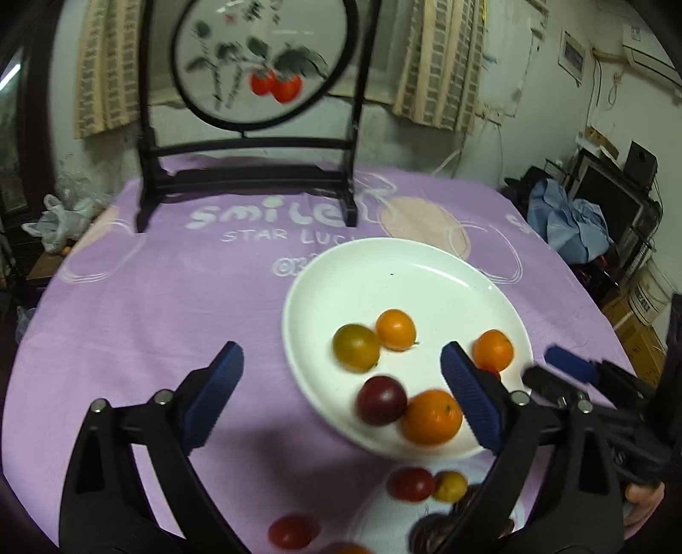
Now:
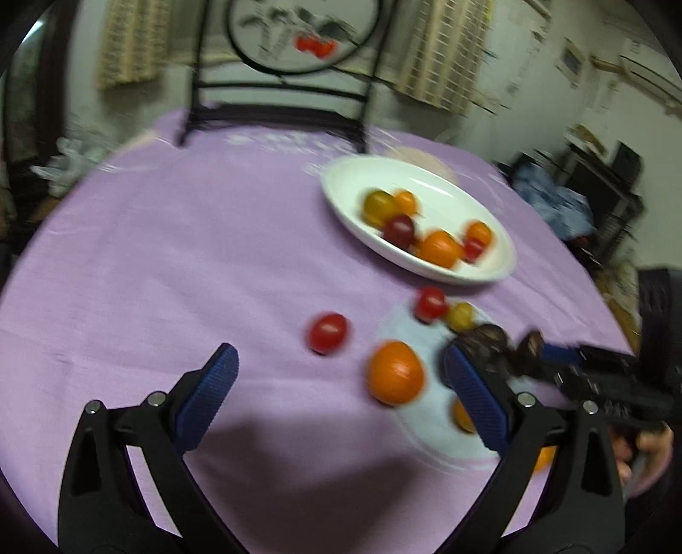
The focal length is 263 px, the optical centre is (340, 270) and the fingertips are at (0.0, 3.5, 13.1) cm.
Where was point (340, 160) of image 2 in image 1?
[315, 257]
